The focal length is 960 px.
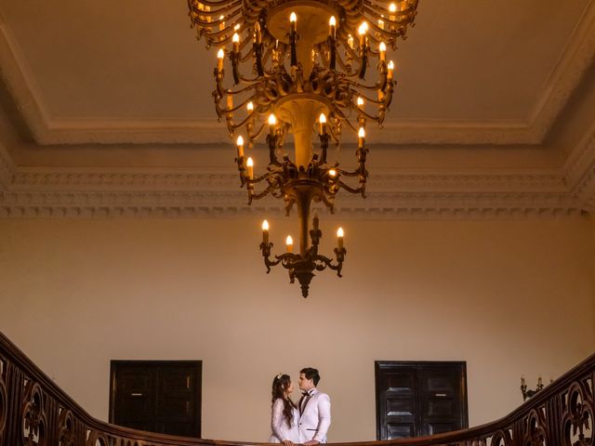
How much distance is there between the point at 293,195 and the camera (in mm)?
7020

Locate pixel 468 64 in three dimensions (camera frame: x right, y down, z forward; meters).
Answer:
(2.07, -1.92, 11.58)

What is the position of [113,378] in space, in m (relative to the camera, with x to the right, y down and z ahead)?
(-2.50, 2.12, 13.02)

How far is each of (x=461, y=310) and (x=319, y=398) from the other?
402cm

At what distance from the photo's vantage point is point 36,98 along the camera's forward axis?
1244 cm

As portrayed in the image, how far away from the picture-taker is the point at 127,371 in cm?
1309

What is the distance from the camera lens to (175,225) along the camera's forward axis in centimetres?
1381

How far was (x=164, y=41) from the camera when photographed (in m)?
11.0

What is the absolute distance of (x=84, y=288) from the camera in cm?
1339

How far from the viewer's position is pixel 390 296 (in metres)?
13.4

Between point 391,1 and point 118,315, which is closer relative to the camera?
point 391,1

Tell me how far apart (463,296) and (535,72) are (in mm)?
3366

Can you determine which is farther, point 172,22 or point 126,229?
point 126,229

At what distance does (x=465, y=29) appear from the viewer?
423 inches

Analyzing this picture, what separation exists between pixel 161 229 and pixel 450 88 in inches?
181

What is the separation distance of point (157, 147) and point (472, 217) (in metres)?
4.69

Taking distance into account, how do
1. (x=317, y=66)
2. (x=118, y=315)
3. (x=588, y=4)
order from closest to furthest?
(x=317, y=66) < (x=588, y=4) < (x=118, y=315)

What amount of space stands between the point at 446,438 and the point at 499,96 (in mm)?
5793

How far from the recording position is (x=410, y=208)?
1387 cm

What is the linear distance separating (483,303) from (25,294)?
6409 mm

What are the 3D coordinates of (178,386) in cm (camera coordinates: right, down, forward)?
(-162, 223, 1305)

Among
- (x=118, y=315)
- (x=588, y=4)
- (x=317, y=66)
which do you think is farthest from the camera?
(x=118, y=315)
